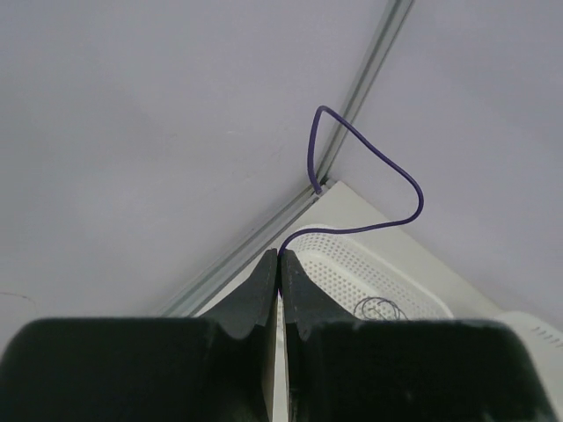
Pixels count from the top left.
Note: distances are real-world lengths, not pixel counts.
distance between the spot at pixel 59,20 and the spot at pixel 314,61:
13.2 inches
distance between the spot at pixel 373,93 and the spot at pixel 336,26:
9.1 inches
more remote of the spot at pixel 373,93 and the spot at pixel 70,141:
the spot at pixel 373,93
